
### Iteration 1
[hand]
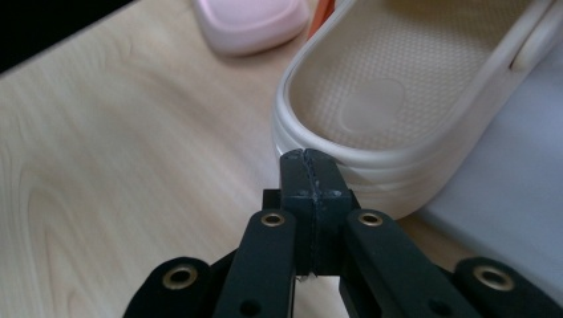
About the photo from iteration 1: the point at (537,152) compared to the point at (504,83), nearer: the point at (504,83)

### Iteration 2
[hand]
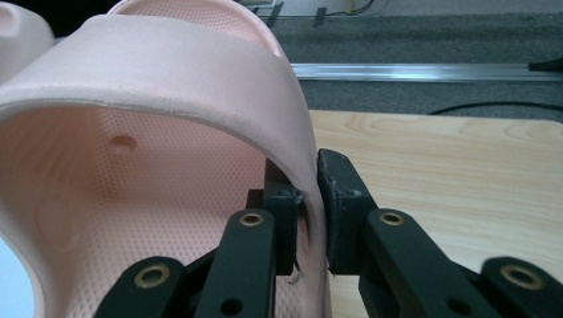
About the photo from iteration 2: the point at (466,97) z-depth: 1.045m
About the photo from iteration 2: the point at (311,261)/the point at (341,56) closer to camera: the point at (311,261)
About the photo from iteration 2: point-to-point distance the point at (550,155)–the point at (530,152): 0.016m
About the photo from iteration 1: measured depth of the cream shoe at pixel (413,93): 0.138m
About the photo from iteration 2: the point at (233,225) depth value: 0.069m
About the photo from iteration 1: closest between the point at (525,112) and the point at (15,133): the point at (525,112)
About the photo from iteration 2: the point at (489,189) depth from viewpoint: 0.279m
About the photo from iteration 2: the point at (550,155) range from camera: 0.280m
